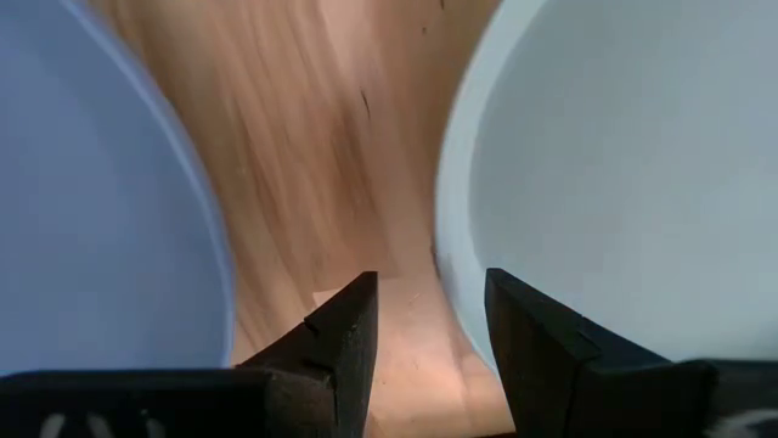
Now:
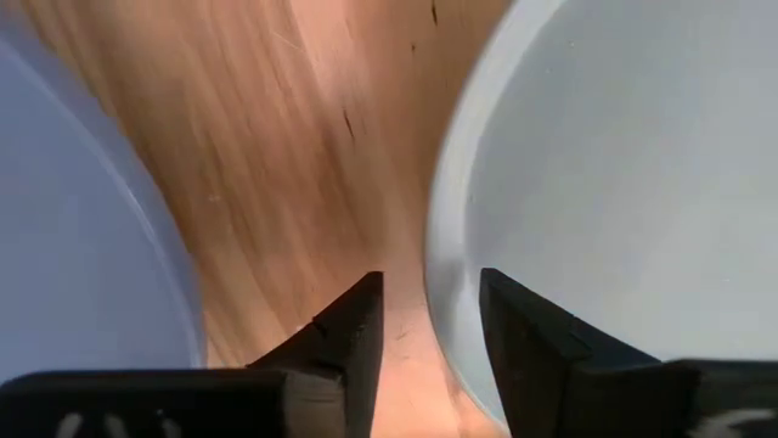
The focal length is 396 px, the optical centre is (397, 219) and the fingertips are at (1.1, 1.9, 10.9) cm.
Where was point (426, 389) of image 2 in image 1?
[432, 354]
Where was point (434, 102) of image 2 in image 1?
[442, 80]
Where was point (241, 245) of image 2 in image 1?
[264, 213]
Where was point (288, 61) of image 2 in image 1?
[312, 41]
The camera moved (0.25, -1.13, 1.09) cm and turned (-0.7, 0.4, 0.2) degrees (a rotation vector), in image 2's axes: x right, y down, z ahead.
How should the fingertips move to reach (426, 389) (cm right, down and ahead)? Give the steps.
Match in image 1: (432, 354)
Lens distortion: small
With the camera's turn undone = (432, 354) rotated by (0.7, -0.4, -0.2) degrees = (430, 348)
Shift in y = 348 - 389 = -41 px
Pixels from centre = 348 - 219 = 129 px
Depth = (focal length * move down - pixels from centre * move ahead) / shift = (396 * (-1.13) - 129 * 1.09) / (-41) = (-447.48 - 140.61) / (-41) = -588.09 / (-41) = 14.3 cm
Right of the camera = (x - centre x) * depth / focal length = (426 - 397) * 14.3 / 396 = 1.0 cm
Down from the camera = (y - centre y) * depth / focal length = (389 - 219) * 14.3 / 396 = 6.1 cm
From the fingertips = (right, down, depth) - fingertips = (1.0, 6.1, 14.3) - (1.1, 1.9, 10.9) = (-0.1, 4.2, 3.4) cm
Is that point where the fingertips would close? no
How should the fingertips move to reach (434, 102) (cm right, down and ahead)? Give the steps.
Match in image 1: (442, 80)
Lens distortion: small
With the camera's turn undone = (442, 80) rotated by (0.7, -0.4, -0.2) degrees = (439, 74)
Shift in y = 74 - 102 = -28 px
Pixels from centre = 74 - 219 = -145 px
Depth = (focal length * move down - pixels from centre * move ahead) / shift = (396 * (-1.13) - (-145) * 1.09) / (-28) = (-447.48 - (-158.05)) / (-28) = -289.43 / (-28) = 10.3 cm
Right of the camera = (x - centre x) * depth / focal length = (434 - 397) * 10.3 / 396 = 1.0 cm
Down from the camera = (y - centre y) * depth / focal length = (102 - 219) * 10.3 / 396 = -3.0 cm
From the fingertips = (right, down, depth) - fingertips = (1.0, -3.0, 10.3) - (1.1, 1.9, 10.9) = (-0.1, -4.9, -0.6) cm
Is that point where the fingertips would close? no
